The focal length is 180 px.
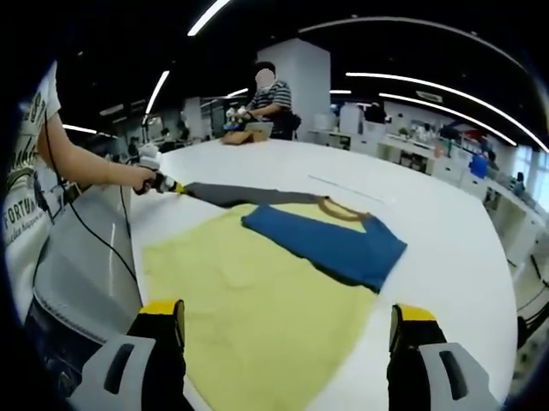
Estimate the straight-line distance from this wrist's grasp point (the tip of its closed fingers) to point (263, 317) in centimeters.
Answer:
9.7

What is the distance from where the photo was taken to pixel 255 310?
203 millimetres

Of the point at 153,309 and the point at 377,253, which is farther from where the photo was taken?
the point at 377,253

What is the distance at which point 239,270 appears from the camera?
26.1 centimetres

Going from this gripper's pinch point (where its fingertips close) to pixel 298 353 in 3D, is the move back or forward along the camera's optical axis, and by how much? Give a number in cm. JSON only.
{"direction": "forward", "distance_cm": 2.8}

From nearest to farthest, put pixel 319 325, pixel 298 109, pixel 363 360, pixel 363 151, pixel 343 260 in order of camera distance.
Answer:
pixel 363 360
pixel 319 325
pixel 343 260
pixel 363 151
pixel 298 109

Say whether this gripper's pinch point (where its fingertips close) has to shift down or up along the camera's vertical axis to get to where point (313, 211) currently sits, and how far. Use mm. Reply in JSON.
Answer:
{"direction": "up", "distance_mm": 76}

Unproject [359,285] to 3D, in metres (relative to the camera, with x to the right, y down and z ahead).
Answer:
(0.103, 0.089, 0.225)

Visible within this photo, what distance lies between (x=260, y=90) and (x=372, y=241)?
1.818m

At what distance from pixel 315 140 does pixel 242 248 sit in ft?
9.795

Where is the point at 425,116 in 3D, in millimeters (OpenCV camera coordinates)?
(4481, -3364, 3768)

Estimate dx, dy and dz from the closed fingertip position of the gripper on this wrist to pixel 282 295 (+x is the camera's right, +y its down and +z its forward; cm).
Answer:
(-1.4, 4.2, 9.6)

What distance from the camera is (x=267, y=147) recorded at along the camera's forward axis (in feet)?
3.634

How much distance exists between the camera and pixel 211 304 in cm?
20.7

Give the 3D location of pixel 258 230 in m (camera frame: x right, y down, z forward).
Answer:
(-0.049, 0.018, 0.340)

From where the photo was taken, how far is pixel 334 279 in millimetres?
244

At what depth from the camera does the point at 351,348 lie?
154 millimetres

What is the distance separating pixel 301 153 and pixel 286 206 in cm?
62.3

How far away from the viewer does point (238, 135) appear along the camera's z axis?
1.273m

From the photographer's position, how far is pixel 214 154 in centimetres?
102.5

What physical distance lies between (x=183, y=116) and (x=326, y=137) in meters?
4.095

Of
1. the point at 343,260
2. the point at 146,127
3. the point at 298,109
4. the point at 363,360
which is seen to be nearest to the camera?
the point at 363,360

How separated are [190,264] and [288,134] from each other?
164.8 cm

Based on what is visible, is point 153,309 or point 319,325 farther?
point 319,325

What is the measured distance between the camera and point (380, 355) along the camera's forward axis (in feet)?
0.459

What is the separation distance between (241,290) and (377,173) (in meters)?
0.702

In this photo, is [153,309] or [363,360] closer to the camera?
[153,309]
